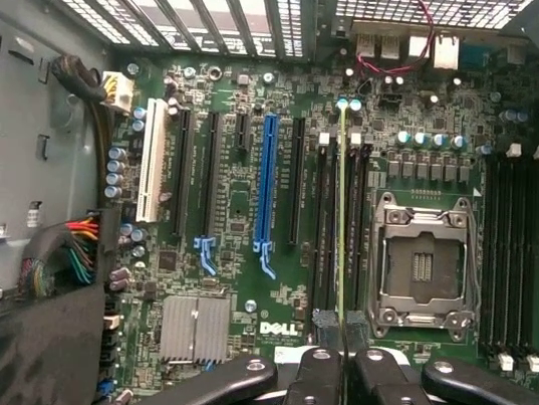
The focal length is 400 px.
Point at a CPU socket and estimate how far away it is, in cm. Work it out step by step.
Position in the image: (423, 246)
Endpoints: (419, 327), (425, 208)
Apparent span = √((425 − 419)² + (327 − 208)²) = 119 px
Real span ≈ 8.4 cm
Distance = focal length × real span / apparent span = 400 × 8.4 / 119 = 28.2 cm
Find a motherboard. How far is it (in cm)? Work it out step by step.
Position in the image: (224, 176)
Endpoints: (123, 226), (493, 221)
Apparent span = √((493 − 123)² + (226 − 221)²) = 370 px
Real span ≈ 26.4 cm
Distance = focal length × real span / apparent span = 400 × 26.4 / 370 = 28.5 cm
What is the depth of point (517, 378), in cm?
28.2
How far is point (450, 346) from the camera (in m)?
0.282
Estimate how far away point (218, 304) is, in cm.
27.6
